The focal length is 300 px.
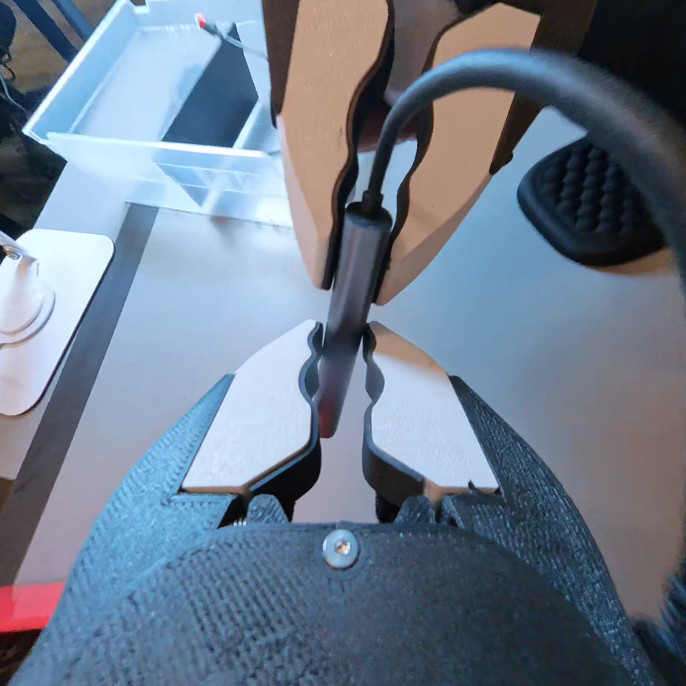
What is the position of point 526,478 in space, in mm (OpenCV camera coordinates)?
(40, 30, 65)

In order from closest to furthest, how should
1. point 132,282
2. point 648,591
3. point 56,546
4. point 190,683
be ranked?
point 190,683 → point 648,591 → point 56,546 → point 132,282

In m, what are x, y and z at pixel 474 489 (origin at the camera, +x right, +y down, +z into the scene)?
(0.028, 0.031, 0.063)

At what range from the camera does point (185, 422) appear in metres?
0.077

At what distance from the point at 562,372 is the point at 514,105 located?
218mm

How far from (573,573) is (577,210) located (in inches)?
12.29

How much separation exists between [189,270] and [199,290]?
3.2 centimetres

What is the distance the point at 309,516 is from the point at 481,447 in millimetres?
211

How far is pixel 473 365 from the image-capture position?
0.254 m

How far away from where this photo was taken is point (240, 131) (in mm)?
385

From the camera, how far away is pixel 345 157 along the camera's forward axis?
9.4cm

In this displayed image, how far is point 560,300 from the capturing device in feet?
0.847

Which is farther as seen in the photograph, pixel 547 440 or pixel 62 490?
pixel 62 490

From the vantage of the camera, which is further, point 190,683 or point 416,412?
point 416,412

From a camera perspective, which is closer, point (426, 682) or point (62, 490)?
point (426, 682)

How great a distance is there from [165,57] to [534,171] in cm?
47.9

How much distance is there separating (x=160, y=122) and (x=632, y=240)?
1.878 ft

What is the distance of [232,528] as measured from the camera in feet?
0.171

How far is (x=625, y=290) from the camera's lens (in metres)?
0.251

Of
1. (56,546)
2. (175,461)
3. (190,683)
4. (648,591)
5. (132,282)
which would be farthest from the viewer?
(132,282)

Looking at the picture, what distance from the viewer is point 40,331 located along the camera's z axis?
1.128 feet

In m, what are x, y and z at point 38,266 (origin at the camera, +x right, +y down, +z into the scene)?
(-0.388, -0.097, 0.378)

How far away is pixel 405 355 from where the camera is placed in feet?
0.340
